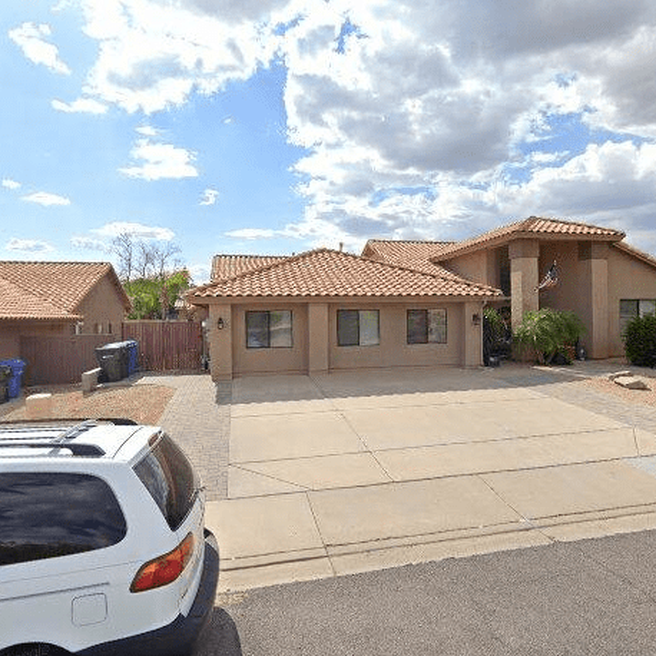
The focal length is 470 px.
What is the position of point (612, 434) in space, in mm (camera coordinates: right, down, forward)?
(5258, 1978, 8652)

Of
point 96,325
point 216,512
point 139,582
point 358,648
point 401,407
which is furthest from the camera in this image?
point 96,325

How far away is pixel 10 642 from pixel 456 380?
13.4m

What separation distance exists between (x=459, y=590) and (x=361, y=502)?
6.82ft

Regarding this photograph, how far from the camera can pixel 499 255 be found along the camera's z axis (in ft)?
68.1

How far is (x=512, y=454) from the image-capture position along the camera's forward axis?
304 inches

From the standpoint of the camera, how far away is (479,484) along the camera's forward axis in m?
6.51

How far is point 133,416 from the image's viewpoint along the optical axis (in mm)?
11158

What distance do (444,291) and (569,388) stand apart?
5.54 meters

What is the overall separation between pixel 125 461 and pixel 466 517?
4172mm

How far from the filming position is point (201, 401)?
1241cm

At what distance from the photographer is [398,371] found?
1641 centimetres

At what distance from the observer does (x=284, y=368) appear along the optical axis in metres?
16.3

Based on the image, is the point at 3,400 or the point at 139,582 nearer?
the point at 139,582

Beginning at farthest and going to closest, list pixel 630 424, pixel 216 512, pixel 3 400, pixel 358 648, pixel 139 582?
pixel 3 400 → pixel 630 424 → pixel 216 512 → pixel 358 648 → pixel 139 582

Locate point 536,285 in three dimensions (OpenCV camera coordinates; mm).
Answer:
(8229, -1656, 18405)

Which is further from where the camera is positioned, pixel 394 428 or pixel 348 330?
pixel 348 330

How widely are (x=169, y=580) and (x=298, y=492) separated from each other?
3732mm

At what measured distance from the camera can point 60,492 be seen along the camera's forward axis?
2771 mm

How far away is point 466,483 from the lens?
21.6 ft

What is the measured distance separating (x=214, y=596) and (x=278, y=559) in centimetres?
166

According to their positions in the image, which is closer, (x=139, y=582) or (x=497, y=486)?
(x=139, y=582)

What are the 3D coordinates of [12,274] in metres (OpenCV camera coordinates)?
(-15.78, -2.67, 23.61)
